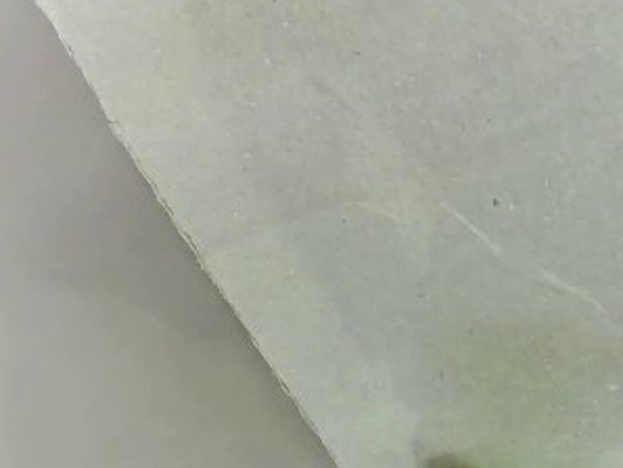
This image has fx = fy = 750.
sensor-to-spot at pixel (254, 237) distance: 5.6 inches
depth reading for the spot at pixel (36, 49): 7.0 inches
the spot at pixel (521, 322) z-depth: 5.0 inches
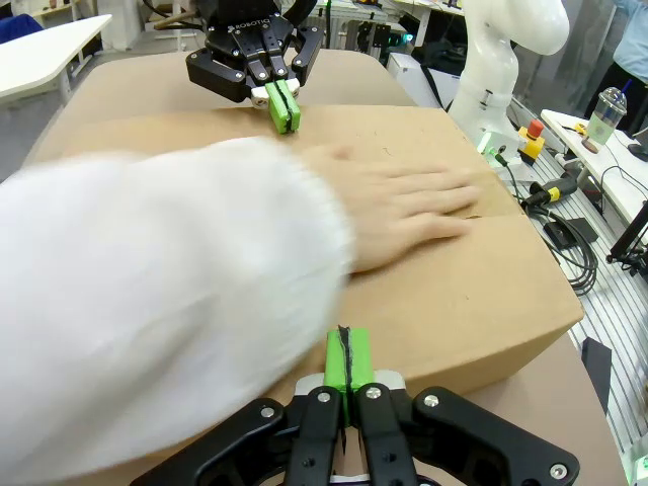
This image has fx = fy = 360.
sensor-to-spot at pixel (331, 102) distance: 20.9 inches
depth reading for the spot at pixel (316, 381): 4.9 inches
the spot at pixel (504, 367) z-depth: 9.1 inches
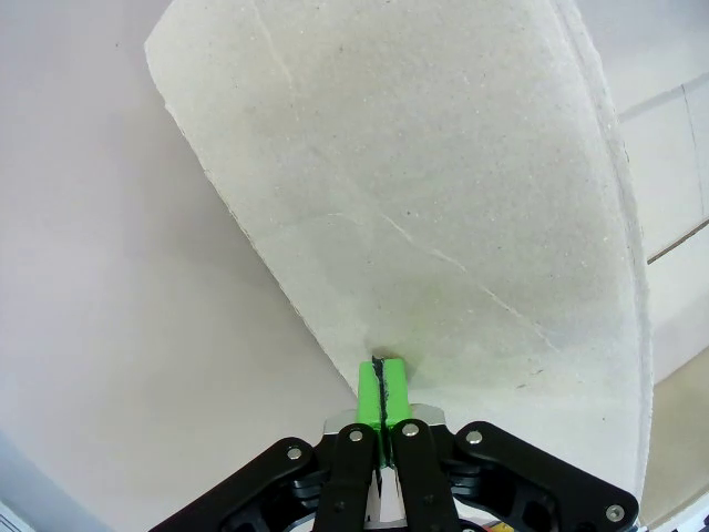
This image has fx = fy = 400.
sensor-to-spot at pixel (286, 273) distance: 6.0 inches
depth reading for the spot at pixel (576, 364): 4.8 inches
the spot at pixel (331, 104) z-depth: 4.0 inches
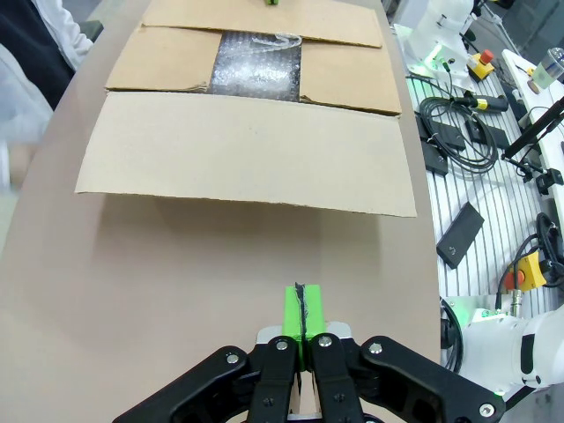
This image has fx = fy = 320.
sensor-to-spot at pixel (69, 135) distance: 14.8 inches
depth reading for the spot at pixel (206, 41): 13.8 inches
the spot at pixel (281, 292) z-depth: 14.3 inches
